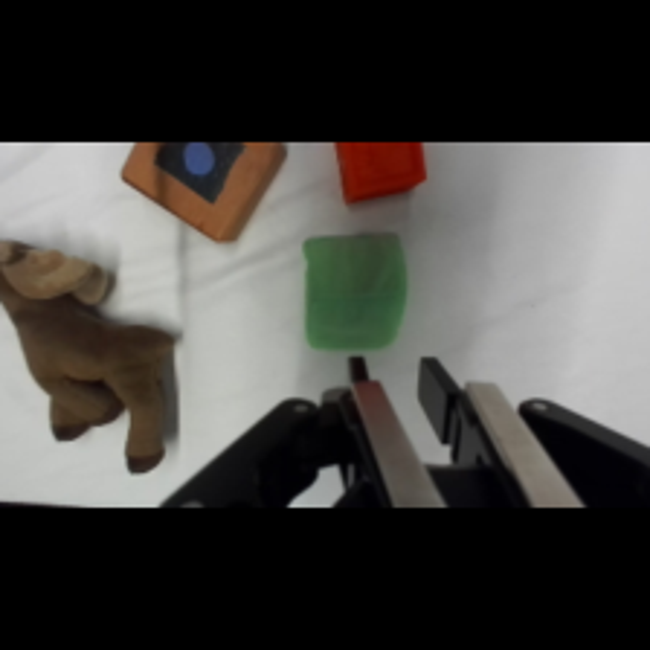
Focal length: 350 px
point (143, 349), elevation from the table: 0.035m
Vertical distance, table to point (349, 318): 0.040m
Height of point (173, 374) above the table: 0.000m
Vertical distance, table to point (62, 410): 0.026m
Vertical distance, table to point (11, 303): 0.047m
